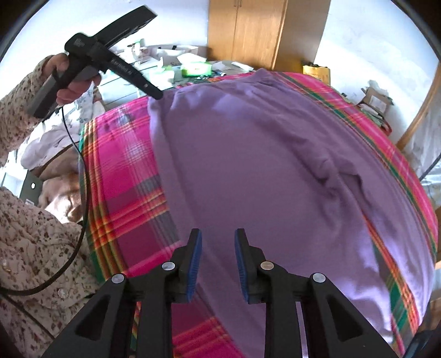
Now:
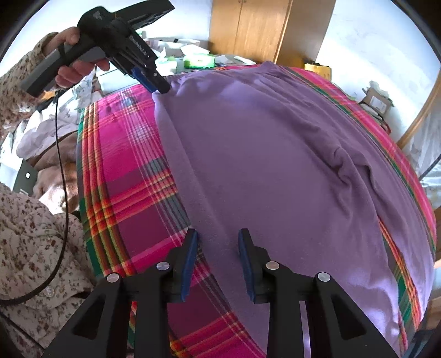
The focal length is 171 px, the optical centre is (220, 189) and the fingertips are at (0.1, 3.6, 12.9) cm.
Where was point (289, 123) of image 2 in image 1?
[277, 134]
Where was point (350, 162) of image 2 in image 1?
[336, 175]
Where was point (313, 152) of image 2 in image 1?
[301, 164]
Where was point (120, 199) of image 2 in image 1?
[119, 216]
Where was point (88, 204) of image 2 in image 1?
[91, 220]
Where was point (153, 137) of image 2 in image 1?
[148, 155]
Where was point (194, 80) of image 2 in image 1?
[185, 95]
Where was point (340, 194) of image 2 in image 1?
[326, 205]
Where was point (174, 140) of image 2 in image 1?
[167, 159]
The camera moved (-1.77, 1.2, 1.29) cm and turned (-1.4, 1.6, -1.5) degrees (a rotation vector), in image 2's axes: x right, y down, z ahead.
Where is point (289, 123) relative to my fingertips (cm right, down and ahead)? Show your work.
Same point in image 1: (277, 134)
Lens distortion: too large to triangulate
Depth by eye ≈ 20.7 cm
Right of the camera ≈ 9.4 cm
Down from the camera ≈ -9.0 cm
Offset = (right, down, depth) − fingertips = (9.4, -9.0, 20.7) − (0.1, 3.6, 12.9) = (9.3, -12.6, 7.8) cm
Is that point where the fingertips would close? no
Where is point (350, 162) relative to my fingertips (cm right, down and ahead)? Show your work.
Same point in image 1: (336, 175)
Lens distortion: too large to triangulate
Depth by eye ≈ 15.2 cm
Right of the camera ≈ 14.9 cm
Down from the camera ≈ -3.1 cm
Offset = (right, down, depth) − fingertips = (14.9, -3.1, 15.2) − (0.1, 3.6, 12.9) = (14.8, -6.7, 2.3) cm
Is that point where the fingertips would close? no
